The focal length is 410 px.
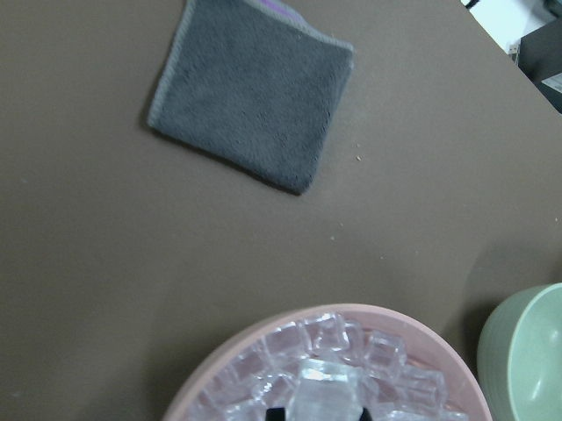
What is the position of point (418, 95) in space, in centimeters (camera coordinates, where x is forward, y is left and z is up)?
(35.4, -11.9, 10.0)

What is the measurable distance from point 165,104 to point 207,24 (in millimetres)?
69

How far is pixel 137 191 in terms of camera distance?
26.8 cm

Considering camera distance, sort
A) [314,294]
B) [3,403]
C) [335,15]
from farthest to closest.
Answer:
[335,15]
[314,294]
[3,403]

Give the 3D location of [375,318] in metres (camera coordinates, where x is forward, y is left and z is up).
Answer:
(0.225, -0.052, -0.061)

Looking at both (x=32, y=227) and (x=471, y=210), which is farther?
(x=471, y=210)

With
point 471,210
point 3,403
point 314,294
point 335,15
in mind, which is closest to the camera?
point 3,403

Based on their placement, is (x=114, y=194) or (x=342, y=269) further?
(x=342, y=269)

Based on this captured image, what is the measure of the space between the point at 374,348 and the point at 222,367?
9.2 cm

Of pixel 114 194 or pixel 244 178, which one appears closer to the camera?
pixel 114 194

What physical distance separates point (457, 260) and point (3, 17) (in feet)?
1.241

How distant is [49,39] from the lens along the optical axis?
256 mm

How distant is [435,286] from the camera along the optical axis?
0.344 metres

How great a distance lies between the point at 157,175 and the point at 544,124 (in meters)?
0.377

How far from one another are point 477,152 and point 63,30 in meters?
0.344

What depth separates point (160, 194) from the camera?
0.273 meters

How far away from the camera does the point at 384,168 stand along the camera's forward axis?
0.336 metres

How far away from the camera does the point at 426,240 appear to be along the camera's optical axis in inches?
13.57

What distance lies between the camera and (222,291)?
0.282 meters

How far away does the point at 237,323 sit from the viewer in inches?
11.19

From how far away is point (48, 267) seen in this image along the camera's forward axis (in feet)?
0.810

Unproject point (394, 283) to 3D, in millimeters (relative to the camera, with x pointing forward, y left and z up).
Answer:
(330, -92, -61)

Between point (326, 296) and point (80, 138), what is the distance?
203mm
